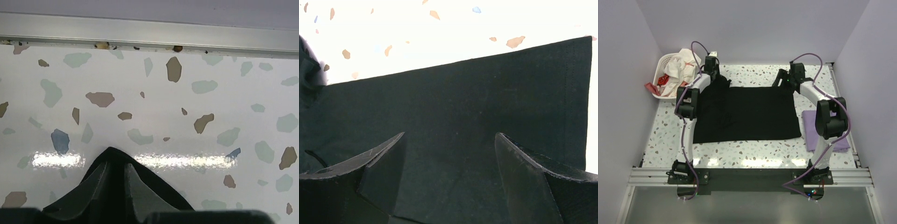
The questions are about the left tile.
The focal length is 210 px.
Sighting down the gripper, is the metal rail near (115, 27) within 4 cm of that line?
no
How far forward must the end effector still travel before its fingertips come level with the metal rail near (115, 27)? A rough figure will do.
In the gripper's forward direction, the gap from the tips to the metal rail near (115, 27) measures 11 cm.
